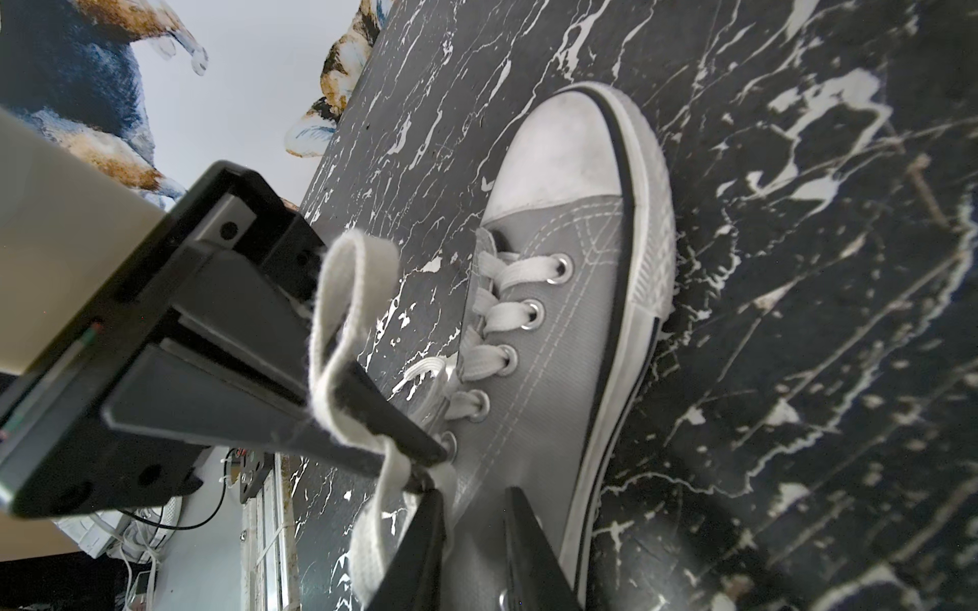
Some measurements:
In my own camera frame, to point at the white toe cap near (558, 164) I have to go up.
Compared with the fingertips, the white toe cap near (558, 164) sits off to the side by 1.0 inches to the right.
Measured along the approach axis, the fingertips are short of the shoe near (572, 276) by 1.5 inches.
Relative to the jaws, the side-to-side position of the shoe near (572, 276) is 1.0 inches to the right.
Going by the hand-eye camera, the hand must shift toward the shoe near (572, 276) up.
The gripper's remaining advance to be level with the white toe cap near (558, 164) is 2.8 inches.
